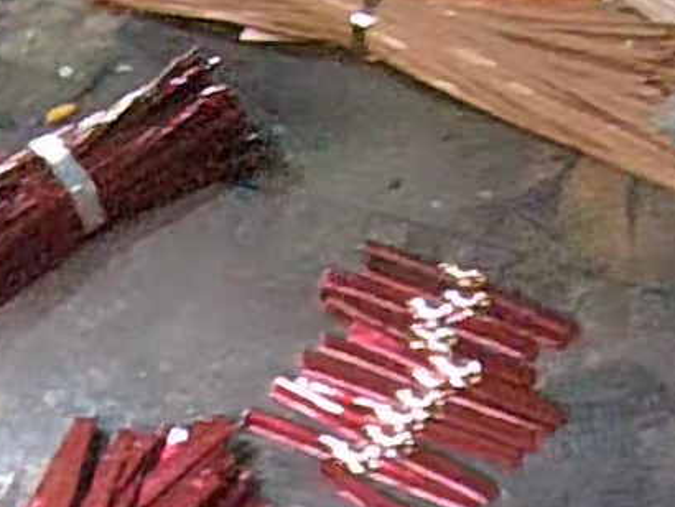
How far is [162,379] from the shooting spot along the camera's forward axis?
0.650m

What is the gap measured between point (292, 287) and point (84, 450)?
0.541 feet

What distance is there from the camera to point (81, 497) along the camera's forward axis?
584mm

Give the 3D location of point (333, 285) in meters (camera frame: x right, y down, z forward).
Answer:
(-0.003, 0.021, 0.677)

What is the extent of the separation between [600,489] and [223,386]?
0.749 feet

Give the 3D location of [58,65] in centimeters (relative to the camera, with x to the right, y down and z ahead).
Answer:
(-23.0, -15.5, 85.0)

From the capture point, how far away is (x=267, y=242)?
691 millimetres

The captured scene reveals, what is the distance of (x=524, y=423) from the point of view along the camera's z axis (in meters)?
0.621

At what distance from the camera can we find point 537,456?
0.610m

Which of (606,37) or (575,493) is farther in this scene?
(606,37)

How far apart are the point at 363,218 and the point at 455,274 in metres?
0.077

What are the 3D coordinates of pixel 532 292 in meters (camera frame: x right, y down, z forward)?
(0.124, 0.024, 0.672)

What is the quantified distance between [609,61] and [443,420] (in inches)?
13.19

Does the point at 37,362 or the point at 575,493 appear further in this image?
the point at 37,362

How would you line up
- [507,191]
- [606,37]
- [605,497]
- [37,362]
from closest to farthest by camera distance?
1. [605,497]
2. [37,362]
3. [507,191]
4. [606,37]

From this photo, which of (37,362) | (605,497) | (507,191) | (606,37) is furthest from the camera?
(606,37)

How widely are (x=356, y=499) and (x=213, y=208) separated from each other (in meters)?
0.217

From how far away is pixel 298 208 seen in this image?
709 millimetres

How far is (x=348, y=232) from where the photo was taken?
2.301 feet

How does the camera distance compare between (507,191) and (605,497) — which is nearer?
(605,497)

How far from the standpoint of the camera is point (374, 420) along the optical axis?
0.631 meters

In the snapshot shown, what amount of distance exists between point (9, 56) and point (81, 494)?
0.414 m

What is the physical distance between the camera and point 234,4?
2.817 ft
